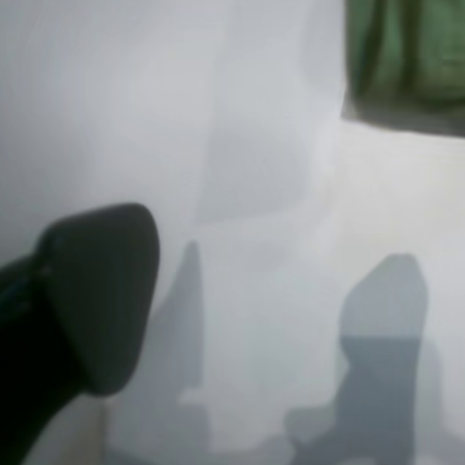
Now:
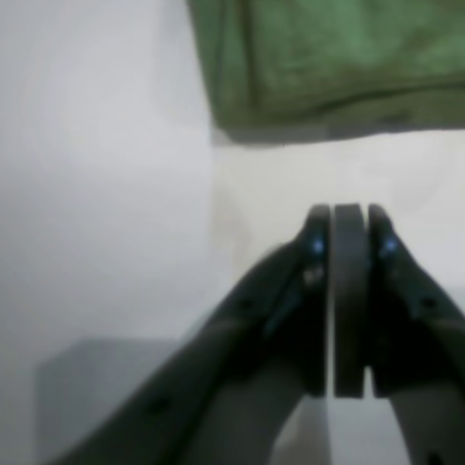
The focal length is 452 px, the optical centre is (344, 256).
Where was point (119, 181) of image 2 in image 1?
[255, 132]
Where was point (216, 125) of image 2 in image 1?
[351, 100]
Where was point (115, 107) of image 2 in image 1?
[265, 65]
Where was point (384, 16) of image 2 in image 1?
out of view
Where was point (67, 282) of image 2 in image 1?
[187, 217]
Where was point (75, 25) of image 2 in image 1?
out of view
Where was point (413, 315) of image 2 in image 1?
on the gripper
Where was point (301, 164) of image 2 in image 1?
[417, 151]
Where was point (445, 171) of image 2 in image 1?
out of view
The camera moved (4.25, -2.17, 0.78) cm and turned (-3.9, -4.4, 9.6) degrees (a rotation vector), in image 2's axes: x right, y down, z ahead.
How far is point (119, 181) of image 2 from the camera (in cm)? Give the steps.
Match in image 1: (255, 132)
Lens distortion: small
Without the rotation = (255, 132) rotated by (3.9, 4.4, -9.6) degrees = (267, 114)
Shift in x = 267 − 119 = 148 px
Pixels from centre = 267 − 344 = -77 px
Depth = (focal length × move right − pixels from centre × move ahead) ÷ shift = (452 × 4.25 − (-77) × 0.78) ÷ 148 = (1921 − (-60.06)) ÷ 148 = 1981.06 ÷ 148 = 13.4 cm
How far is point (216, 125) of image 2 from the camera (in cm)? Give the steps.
Match in image 1: (351, 100)
Lens distortion: small
Without the rotation = (351, 100) rotated by (3.9, 4.4, -9.6) degrees = (357, 63)
Shift in x = 357 − 216 = 141 px
Pixels from centre = 357 − 344 = 13 px
Depth = (focal length × move right − pixels from centre × move ahead) ÷ shift = (452 × 4.25 − 13 × 0.78) ÷ 141 = (1921 − 10.14) ÷ 141 = 1910.86 ÷ 141 = 13.6 cm
